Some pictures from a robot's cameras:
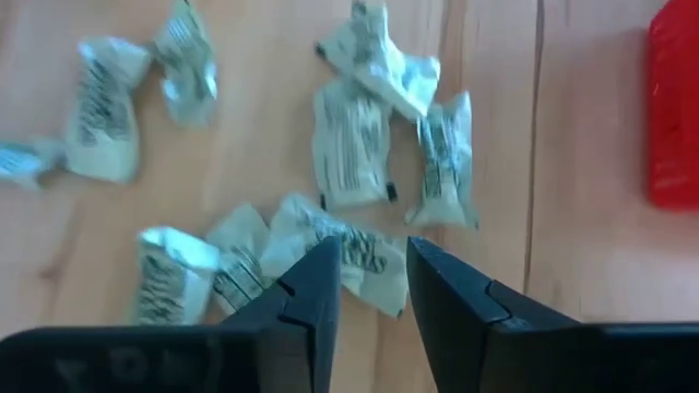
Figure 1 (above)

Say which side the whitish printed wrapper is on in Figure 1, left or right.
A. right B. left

B. left

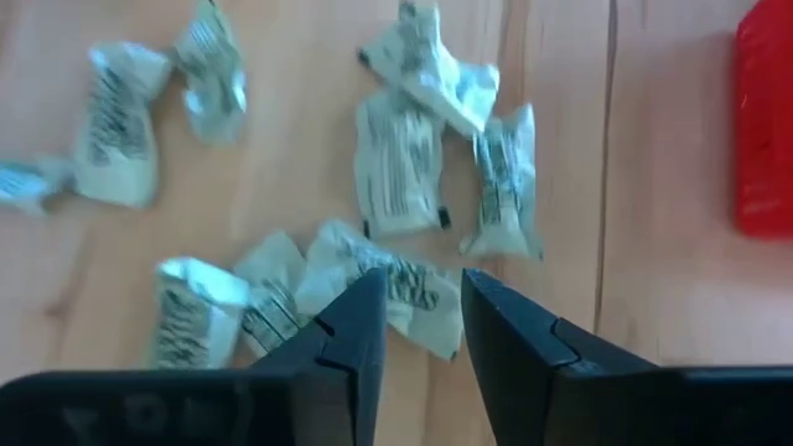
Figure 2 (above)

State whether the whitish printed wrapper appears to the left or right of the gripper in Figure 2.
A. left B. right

A. left

